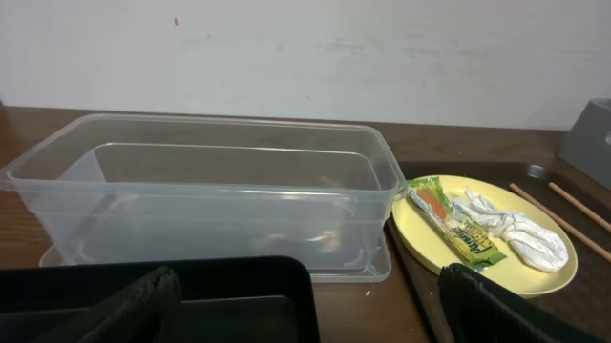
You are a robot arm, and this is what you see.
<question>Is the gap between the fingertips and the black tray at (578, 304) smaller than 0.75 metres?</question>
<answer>yes</answer>
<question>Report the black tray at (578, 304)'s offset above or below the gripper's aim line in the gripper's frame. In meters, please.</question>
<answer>It's 0.161 metres down in the gripper's frame.</answer>
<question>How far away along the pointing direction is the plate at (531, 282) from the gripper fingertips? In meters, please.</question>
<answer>0.148 metres more.</answer>
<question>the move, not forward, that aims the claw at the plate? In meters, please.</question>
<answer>Roughly 0.215 metres right and 0.153 metres down.</answer>
